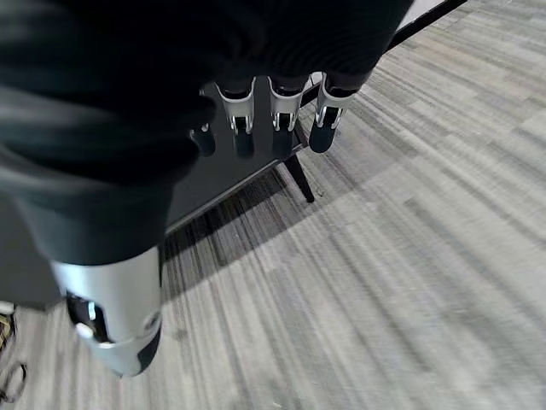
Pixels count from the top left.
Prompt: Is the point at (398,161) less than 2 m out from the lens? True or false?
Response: True

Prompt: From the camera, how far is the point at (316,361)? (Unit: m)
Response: 0.593 m

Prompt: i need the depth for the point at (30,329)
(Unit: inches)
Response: 41.8 in

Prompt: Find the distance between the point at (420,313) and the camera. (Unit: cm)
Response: 55.8 cm

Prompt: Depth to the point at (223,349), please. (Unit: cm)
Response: 69.6 cm

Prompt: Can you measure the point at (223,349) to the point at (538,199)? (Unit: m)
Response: 0.796 m

